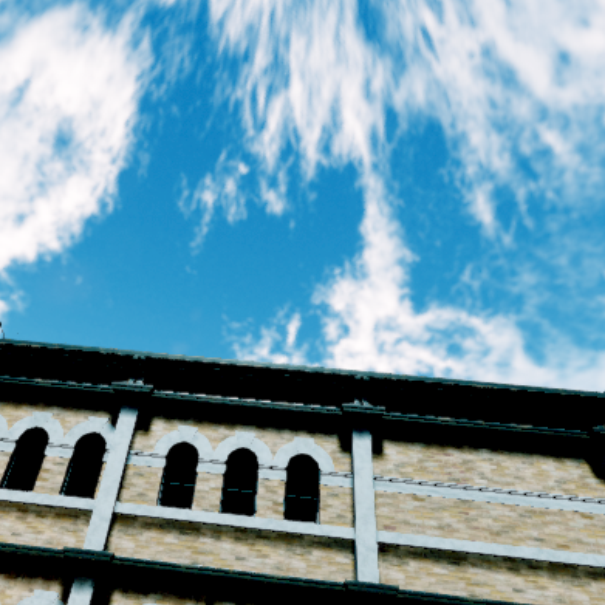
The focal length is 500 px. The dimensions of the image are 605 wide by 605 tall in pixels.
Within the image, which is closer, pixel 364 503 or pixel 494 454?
pixel 364 503

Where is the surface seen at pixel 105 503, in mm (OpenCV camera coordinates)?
(-2936, 3066, 6708)

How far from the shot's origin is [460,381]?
8.82 meters

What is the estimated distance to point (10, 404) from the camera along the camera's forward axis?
7795mm

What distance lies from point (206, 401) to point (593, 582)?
6.23 metres

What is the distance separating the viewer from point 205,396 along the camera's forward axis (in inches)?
322

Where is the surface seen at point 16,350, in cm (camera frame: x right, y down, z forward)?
(-521, 93, 832)

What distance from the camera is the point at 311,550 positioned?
6.85 meters

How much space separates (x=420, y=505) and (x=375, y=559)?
4.03 feet

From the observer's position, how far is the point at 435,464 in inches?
319

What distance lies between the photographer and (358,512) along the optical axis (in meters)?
7.19

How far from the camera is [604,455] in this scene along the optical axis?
848 cm

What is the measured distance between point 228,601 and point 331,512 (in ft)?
6.61

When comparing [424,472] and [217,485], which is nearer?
[217,485]

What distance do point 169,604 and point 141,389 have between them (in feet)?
11.2

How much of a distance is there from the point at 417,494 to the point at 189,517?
3543mm

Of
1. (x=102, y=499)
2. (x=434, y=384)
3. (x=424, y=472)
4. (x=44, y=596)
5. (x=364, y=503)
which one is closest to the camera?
(x=44, y=596)

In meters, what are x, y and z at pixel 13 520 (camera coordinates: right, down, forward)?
(-4.33, 3.31, 6.47)

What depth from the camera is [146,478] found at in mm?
7223

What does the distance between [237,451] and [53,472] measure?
2991 mm

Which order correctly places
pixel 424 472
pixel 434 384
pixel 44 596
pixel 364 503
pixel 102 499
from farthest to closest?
pixel 434 384
pixel 424 472
pixel 364 503
pixel 102 499
pixel 44 596

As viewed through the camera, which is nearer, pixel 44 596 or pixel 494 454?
pixel 44 596

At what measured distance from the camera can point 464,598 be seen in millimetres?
6519
